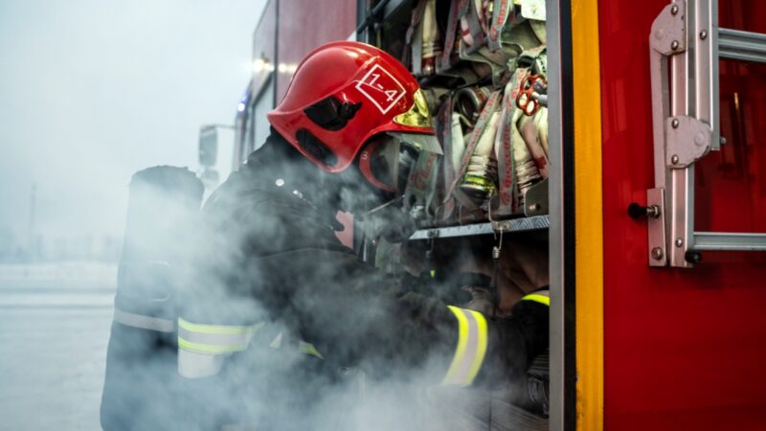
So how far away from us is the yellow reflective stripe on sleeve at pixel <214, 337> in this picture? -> 125 cm
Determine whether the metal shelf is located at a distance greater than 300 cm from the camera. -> no
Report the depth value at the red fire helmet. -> 145 cm
